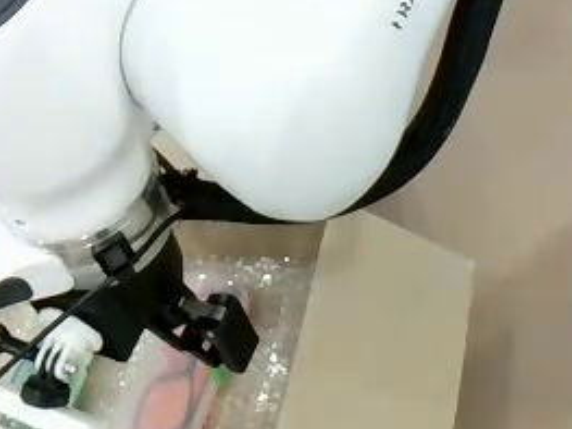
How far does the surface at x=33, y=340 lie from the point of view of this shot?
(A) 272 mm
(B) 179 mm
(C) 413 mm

(C) 413 mm

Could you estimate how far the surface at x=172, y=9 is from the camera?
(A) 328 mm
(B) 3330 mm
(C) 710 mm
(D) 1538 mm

(A) 328 mm

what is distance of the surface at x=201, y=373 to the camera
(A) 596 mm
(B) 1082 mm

(A) 596 mm

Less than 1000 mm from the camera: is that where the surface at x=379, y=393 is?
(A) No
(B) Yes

(B) Yes

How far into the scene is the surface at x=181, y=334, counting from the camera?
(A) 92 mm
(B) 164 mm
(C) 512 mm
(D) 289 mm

(C) 512 mm

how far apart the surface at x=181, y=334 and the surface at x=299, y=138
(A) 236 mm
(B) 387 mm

(A) 236 mm

